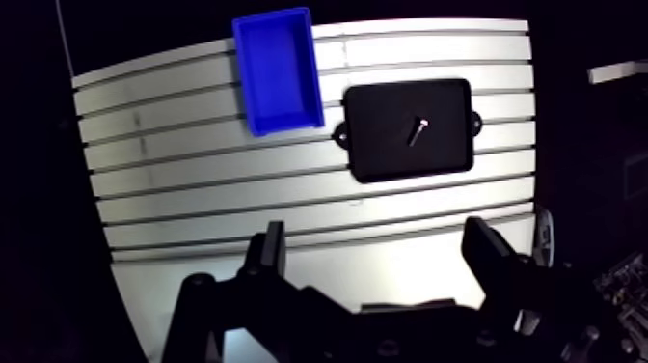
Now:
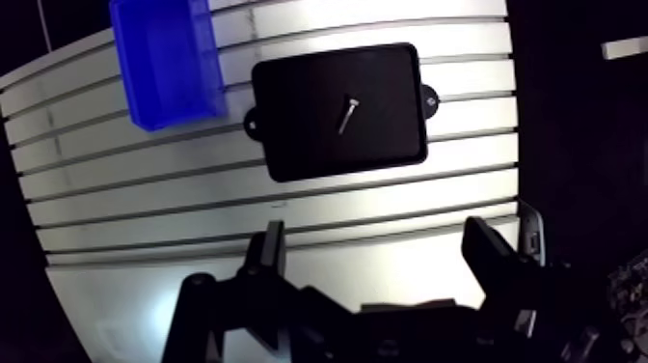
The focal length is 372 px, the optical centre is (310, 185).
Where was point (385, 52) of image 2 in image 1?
[446, 84]
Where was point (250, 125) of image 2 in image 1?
[340, 136]
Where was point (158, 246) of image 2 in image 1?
[240, 241]
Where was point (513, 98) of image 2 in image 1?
[533, 122]
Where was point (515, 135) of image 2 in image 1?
[533, 151]
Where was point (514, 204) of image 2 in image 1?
[531, 204]
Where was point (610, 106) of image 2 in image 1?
[595, 126]
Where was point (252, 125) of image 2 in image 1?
[342, 136]
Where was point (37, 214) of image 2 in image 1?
[106, 212]
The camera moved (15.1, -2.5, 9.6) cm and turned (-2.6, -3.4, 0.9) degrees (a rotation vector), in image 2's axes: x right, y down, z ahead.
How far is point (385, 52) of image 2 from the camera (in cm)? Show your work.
Same point in image 1: (446, 84)
Lens distortion: too large to triangulate
Depth ≈ 41.9 cm
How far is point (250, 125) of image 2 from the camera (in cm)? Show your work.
Same point in image 1: (340, 136)
Lens distortion: small
Corrected for the turn = (340, 136) rotated by (2.6, 3.4, -0.9) degrees = (362, 118)
Parallax in x = 362 - 250 = 112 px
Pixels from centre = 362 - 310 = 52 px
Depth = (focal length × move right - pixels from centre × move ahead) / parallax = (372 × 15.1 - 52 × 9.6) / 112 = (5617.2 - 499.2) / 112 = 5118 / 112 = 45.7 cm
